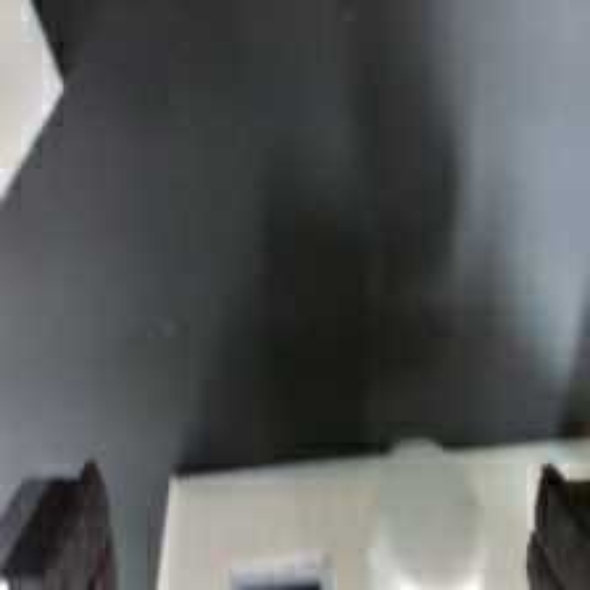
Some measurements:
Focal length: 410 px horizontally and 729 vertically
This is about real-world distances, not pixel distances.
Between the spot at pixel 472,377 and the spot at pixel 317,285, the distance is 1.8 inches.
The distance from the camera to the spot at pixel 472,377 comes out to 4.4 inches.
In terms of distance to the camera, between the spot at pixel 575,117 and the spot at pixel 372,393 the larger belongs to the spot at pixel 372,393.
Along the camera's viewing axis, the spot at pixel 536,414 is 4.6 inches out.
The camera is separated from the spot at pixel 317,285 by 3.9 inches.
The distance from the camera to the spot at pixel 480,217 is 3.8 inches.
The camera depth at the spot at pixel 256,196 is 3.6 inches.
